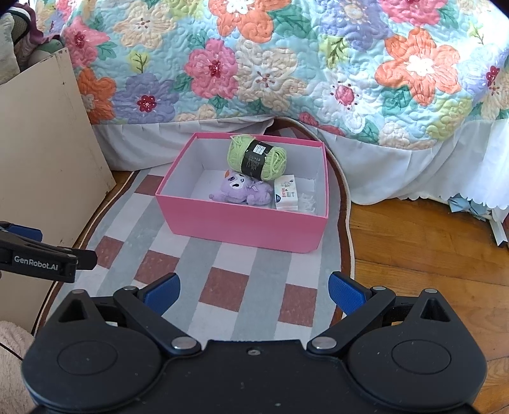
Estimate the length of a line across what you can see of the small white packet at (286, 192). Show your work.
Real size ≈ 4.1 cm
Edge pixels: (274, 193), (296, 192)
Apparent size = sqrt((296 - 274)^2 + (193 - 192)^2) = 22 px
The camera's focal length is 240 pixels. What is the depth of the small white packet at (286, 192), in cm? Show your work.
Distance from the camera = focal length * real size / apparent size = 240 * 4.1 / 22 = 44.7 cm
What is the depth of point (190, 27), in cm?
38.9
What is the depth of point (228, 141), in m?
0.48
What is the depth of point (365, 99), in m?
0.36
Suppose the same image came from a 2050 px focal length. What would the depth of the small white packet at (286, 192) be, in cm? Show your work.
Distance from the camera = focal length * real size / apparent size = 2050 * 4.1 / 22 = 382.0 cm
